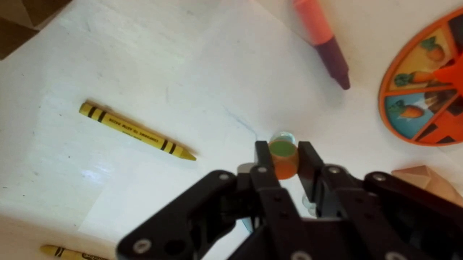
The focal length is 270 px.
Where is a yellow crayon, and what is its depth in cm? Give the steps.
Position in the image: (90, 111)
Opposite edges: (81, 106), (195, 159)
Span in pixels = sqrt((195 - 81)^2 + (159 - 106)^2) = 126 px
True span: about 8.5 cm
Depth = focal length * true span / span in pixels = 270 * 8.5 / 126 = 18.2 cm
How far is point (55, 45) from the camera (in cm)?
15.4
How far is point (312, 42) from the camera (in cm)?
14.3
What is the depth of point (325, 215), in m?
0.120
